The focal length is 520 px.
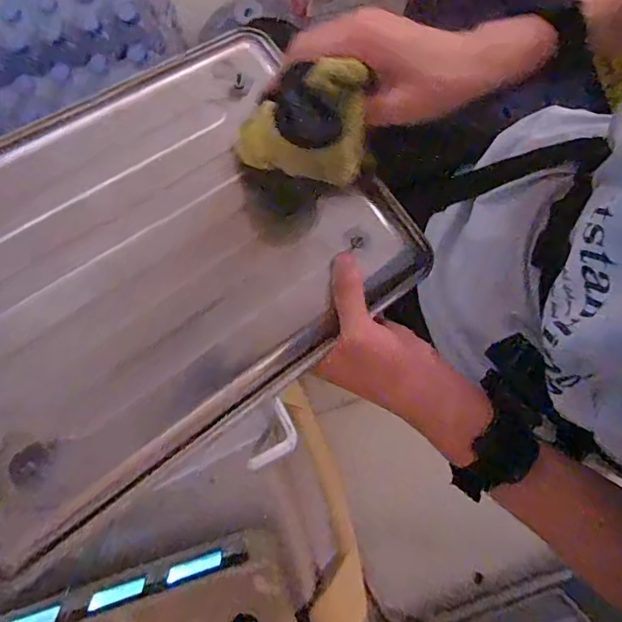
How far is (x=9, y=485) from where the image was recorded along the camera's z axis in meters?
0.304

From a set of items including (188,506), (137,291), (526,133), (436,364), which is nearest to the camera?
(137,291)

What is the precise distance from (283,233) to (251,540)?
35.6 centimetres

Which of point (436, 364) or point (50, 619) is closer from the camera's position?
point (436, 364)

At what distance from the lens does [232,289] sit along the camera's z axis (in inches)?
13.82

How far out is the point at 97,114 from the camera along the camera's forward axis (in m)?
0.350

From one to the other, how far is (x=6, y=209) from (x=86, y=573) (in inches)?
16.52

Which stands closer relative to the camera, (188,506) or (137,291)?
(137,291)

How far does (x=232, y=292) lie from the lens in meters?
0.350

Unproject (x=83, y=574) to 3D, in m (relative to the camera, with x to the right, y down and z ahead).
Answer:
(-0.235, 0.257, 0.587)

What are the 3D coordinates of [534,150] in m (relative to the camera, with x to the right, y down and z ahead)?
(0.202, -0.151, 0.456)

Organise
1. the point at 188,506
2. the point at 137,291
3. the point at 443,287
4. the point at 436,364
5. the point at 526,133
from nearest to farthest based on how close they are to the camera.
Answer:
the point at 137,291, the point at 436,364, the point at 526,133, the point at 443,287, the point at 188,506

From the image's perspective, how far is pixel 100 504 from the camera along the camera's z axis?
32.2 centimetres

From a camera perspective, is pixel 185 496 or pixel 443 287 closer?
pixel 443 287

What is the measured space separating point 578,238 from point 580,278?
1.00 inches

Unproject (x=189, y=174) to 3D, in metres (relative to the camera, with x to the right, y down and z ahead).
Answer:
(-0.086, -0.100, 0.352)

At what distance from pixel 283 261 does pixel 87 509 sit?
18.7 centimetres

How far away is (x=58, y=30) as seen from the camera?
763mm

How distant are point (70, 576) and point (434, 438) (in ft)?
1.428

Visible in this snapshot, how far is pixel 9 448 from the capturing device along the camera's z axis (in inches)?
12.01

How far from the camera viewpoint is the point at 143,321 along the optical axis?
32.8cm

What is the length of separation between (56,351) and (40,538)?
0.098 metres

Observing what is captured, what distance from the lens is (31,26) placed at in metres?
0.757
